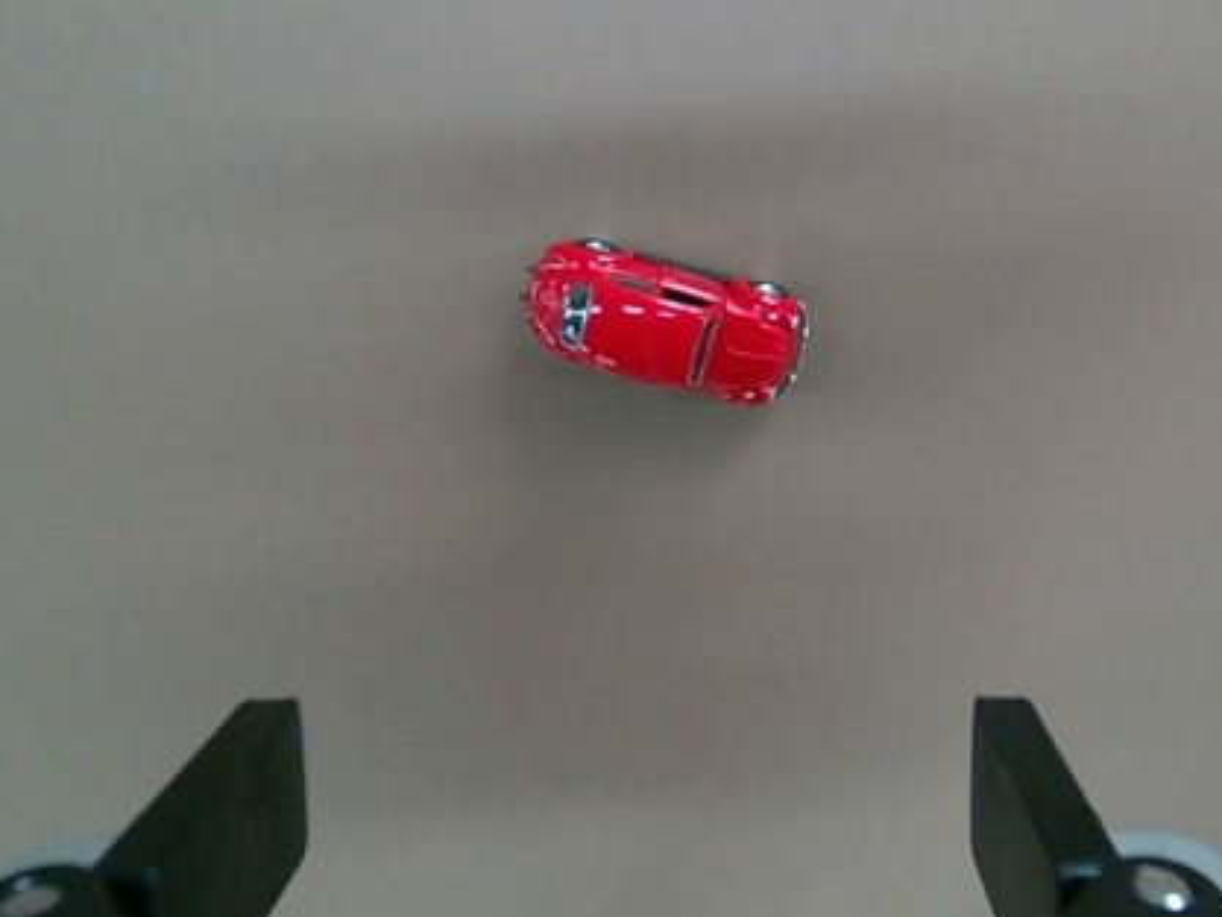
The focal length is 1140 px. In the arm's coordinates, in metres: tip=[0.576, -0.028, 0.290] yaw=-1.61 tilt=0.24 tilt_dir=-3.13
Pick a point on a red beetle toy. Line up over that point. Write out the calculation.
Red beetle toy: pixel (666, 320)
Where the gripper would land: (673, 207)
Offset right in the picture ≈ -0.003 m
Offset up in the picture ≈ -0.027 m
Picture right, in the arm's axes = (cos(yaw), sin(yaw)) = (cos(-1.61), sin(-1.61)) = (-0.039, -0.999)
Picture up, in the arm's axes = (-sin(yaw), cos(yaw)) = (0.999, -0.039)
Move = offset right * picture right + offset up * picture up = -0.003 * (-0.039, -0.999) + (-0.027) * (0.999, -0.039) = (-0.027, 0.004) m
Target = tip + move = (0.576, -0.028) + (-0.027, 0.004) = (0.549, -0.024) m
Distance to move = sqrt((-0.027)^2 + 0.004^2) = 0.027 m
Lined up before moving (within 0.02 m)? 0.027 >= 0.02, so no
